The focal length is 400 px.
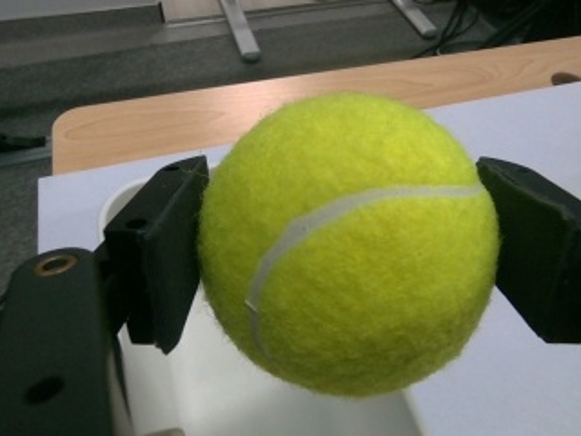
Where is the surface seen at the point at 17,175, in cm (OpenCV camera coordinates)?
(-77.1, -12.1, 116.1)

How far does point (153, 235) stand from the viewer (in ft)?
0.251

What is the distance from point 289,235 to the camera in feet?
0.249

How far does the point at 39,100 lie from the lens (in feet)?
4.412

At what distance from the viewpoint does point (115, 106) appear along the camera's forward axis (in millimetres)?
383

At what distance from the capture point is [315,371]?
81mm

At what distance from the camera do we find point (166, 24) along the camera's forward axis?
1614mm

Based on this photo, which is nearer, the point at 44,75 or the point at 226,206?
the point at 226,206

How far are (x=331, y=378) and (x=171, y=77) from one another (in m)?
1.515

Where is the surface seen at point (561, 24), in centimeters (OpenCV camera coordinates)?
(94.4, -67.3, 130.0)

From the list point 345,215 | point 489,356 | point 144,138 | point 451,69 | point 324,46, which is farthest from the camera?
point 324,46

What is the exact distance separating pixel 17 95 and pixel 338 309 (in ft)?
5.342

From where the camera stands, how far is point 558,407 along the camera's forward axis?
22.4 cm

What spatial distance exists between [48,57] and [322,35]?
1.035m

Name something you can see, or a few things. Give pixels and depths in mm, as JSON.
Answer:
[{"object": "held ball", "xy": [349, 242], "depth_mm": 72}]

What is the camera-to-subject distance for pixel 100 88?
4.547 ft

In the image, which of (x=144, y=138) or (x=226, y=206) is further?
(x=144, y=138)

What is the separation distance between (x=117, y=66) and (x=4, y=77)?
0.364m
